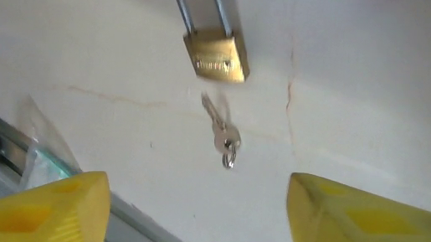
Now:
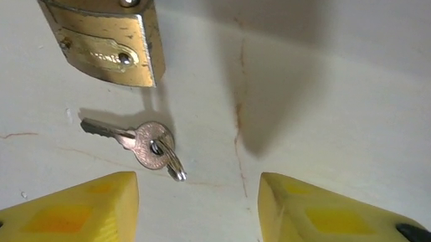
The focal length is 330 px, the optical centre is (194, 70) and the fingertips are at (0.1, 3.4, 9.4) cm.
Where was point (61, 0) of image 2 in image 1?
[195, 39]
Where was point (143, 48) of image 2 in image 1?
[237, 54]
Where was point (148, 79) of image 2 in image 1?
[240, 75]
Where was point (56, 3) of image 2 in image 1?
[193, 41]
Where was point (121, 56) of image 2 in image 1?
[225, 63]
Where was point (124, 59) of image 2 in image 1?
[227, 65]
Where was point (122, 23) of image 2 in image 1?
[226, 45]
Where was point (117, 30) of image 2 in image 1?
[223, 49]
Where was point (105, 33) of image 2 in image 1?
[217, 52]
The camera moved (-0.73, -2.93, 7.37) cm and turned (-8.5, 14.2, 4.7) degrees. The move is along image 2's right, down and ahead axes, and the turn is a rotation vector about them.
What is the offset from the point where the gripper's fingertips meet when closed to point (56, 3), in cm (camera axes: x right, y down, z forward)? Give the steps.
In image 1: (193, 41)
Lens distortion: small
Corrected for the turn = (193, 41) rotated by (8.5, -14.2, -4.7) degrees = (104, -8)
Disparity in x = 104 − 56 = 48 px
Pixels from centre = 104 − 194 = -90 px
Depth = (focal length × move right − pixels from centre × move ahead) / disparity = (330 × (-0.73) − (-90) × 7.37) / 48 = (-240.9 − (-663.3)) / 48 = 422.4 / 48 = 8.8 cm
Right of the camera = (x − centre x) × depth / focal length = (56 − 194) × 8.8 / 330 = -3.7 cm
Down from the camera = (y − centre y) × depth / focal length = (3 − 70) × 8.8 / 330 = -1.8 cm
From the fingertips = (right, down, depth) − fingertips = (-3.7, -1.8, 8.8) − (0.1, 3.4, 9.4) = (-3.8, -5.2, -0.6) cm
If I closed now, would that point be between the fingertips? no
